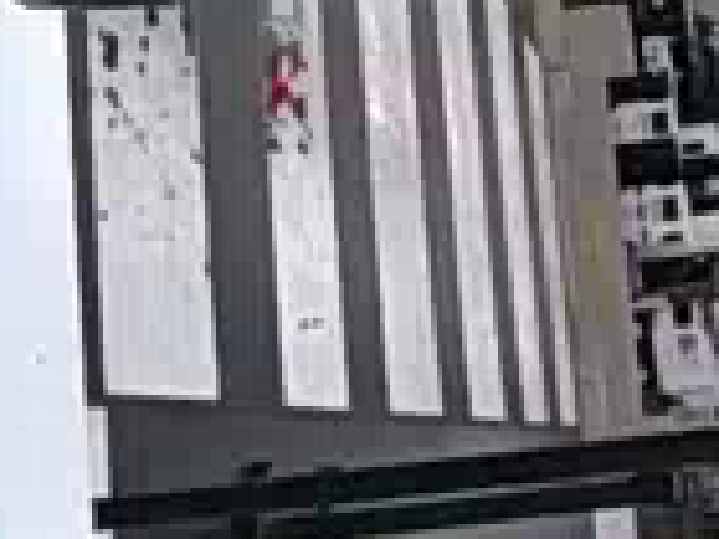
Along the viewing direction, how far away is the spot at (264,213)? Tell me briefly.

The distance between the lens and the spot at (264,213) is 272.6 centimeters.

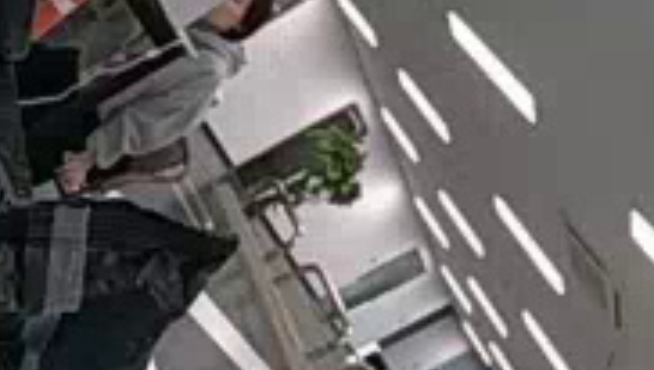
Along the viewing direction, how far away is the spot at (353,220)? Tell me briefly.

The distance between the lens and the spot at (353,220) is 831.7 centimeters.

